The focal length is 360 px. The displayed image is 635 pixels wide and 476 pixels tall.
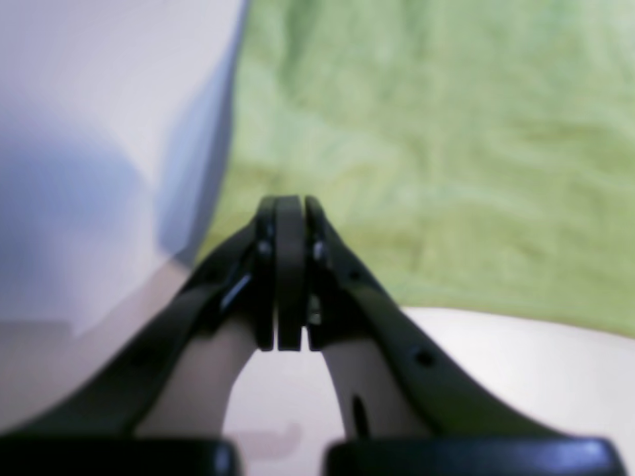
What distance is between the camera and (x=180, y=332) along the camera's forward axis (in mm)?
66

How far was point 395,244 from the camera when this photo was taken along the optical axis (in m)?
0.19

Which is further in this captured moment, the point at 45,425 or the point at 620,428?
the point at 620,428

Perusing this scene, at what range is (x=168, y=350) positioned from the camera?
0.06 metres

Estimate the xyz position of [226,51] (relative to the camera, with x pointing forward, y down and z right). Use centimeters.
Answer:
(17.7, -9.3, -4.6)

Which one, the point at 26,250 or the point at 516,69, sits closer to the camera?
the point at 26,250

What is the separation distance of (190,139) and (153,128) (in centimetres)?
1.8

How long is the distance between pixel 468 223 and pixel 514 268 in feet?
0.12

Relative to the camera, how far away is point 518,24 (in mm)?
219

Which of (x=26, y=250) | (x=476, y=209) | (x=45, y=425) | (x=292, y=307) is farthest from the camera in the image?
(x=476, y=209)

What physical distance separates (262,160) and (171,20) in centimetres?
8.2

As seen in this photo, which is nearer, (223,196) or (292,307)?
(292,307)

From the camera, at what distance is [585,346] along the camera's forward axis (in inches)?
8.34

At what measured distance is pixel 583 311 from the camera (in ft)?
0.70

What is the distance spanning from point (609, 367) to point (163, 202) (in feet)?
0.84

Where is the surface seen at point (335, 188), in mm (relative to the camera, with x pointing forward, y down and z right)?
(186, -26, 9)

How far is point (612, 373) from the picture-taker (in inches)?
8.42

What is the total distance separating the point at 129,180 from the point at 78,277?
1.96 inches

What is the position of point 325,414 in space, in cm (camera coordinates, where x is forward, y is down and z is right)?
(17.4, 8.6, 0.4)

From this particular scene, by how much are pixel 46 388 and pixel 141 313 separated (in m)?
0.05

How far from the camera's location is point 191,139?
0.17 meters

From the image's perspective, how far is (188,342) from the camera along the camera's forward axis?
2.56 inches

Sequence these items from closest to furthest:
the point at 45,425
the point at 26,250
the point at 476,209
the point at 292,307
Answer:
the point at 45,425 → the point at 292,307 → the point at 26,250 → the point at 476,209
